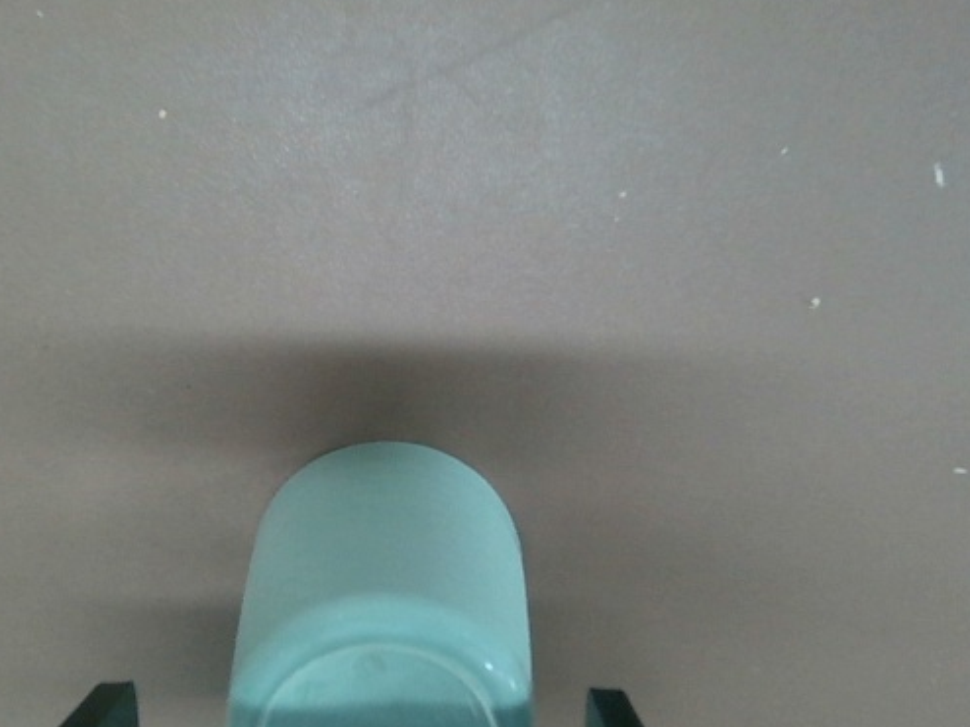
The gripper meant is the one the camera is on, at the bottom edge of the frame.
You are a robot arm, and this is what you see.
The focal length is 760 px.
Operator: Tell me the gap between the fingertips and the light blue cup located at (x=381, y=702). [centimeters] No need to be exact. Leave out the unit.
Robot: 4
